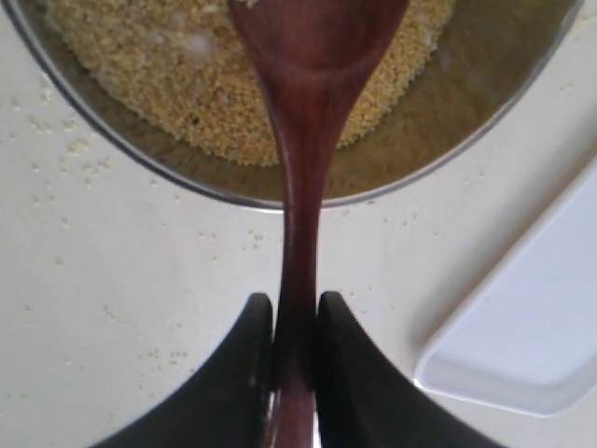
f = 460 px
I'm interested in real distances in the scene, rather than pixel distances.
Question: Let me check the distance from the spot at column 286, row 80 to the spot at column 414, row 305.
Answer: 210 mm

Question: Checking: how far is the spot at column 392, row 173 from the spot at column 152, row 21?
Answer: 77 mm

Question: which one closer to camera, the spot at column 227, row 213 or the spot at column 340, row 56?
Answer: the spot at column 340, row 56

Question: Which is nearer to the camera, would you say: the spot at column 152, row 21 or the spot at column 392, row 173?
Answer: the spot at column 152, row 21

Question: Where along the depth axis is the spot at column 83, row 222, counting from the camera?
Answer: 187 mm

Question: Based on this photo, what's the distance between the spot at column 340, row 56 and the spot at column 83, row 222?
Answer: 136 mm

